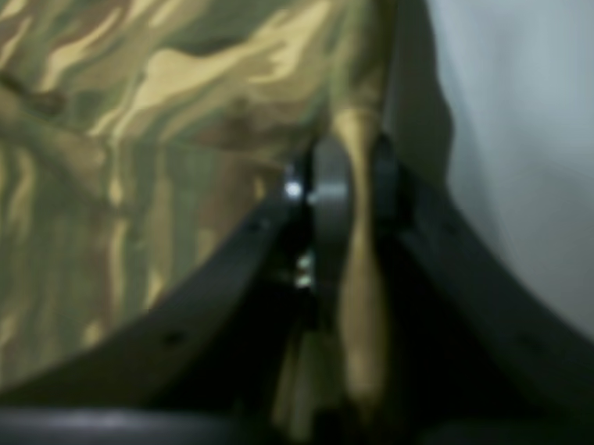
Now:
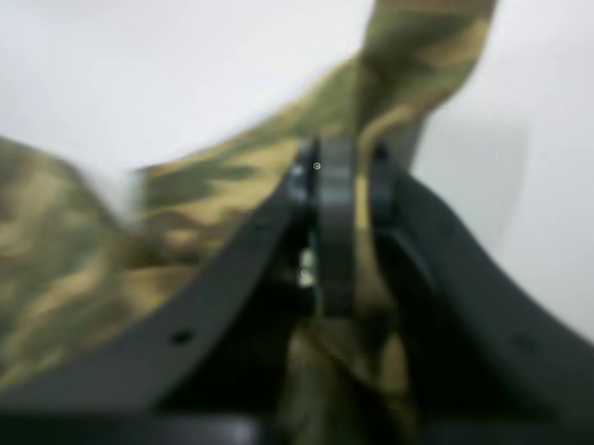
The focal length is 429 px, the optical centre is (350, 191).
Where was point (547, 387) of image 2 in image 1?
on the gripper
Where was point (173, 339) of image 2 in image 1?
on the gripper
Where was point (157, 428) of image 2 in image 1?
on the gripper
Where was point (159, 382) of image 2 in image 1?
on the gripper
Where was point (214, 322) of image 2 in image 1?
on the gripper
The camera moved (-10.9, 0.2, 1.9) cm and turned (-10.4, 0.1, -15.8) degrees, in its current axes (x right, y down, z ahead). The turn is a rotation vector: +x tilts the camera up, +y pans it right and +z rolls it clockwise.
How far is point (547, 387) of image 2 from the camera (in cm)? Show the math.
Match in image 1: it moves with the camera, so can't triangulate
Estimated depth: about 5.0 cm
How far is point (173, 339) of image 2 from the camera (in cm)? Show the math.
Match in image 1: it moves with the camera, so can't triangulate
Estimated depth: about 5.9 cm
